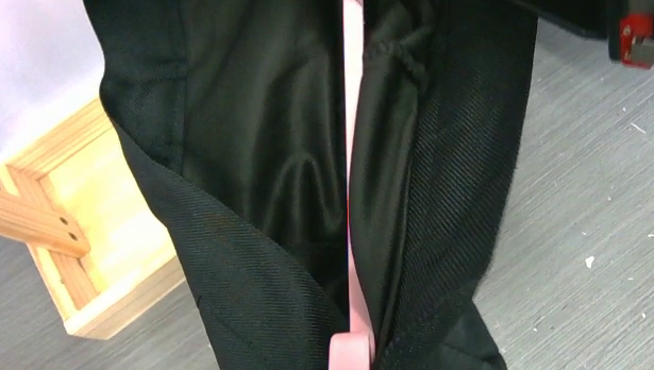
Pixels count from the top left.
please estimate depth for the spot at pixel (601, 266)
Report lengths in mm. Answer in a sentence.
The depth is 388 millimetres.
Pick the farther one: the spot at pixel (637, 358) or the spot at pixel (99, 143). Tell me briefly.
The spot at pixel (99, 143), I'd say.
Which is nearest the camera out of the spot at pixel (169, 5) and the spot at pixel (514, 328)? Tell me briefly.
the spot at pixel (169, 5)
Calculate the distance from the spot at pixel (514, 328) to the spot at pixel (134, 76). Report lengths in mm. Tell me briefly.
Approximately 354 millimetres.
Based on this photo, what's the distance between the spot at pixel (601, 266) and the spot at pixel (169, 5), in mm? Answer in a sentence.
It comes to 392 millimetres.
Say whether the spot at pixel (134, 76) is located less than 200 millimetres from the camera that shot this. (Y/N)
N
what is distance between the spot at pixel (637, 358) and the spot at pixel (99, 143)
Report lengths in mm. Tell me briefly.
Around 568 millimetres, point to point.
